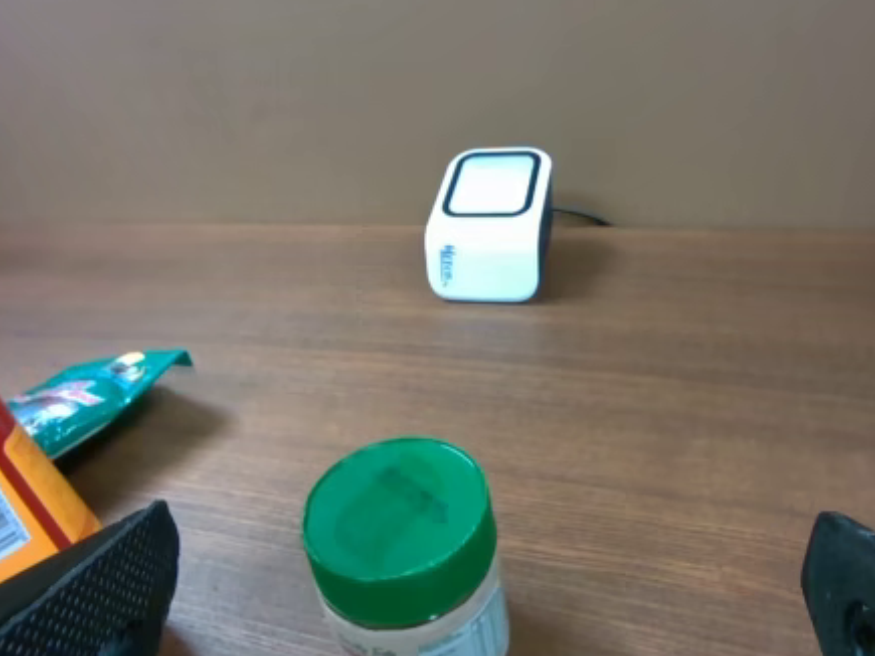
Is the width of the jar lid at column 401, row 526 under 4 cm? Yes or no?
No.
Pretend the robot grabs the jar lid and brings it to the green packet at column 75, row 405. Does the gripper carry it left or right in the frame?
left
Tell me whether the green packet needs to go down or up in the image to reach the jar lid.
down
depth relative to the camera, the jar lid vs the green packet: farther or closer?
closer
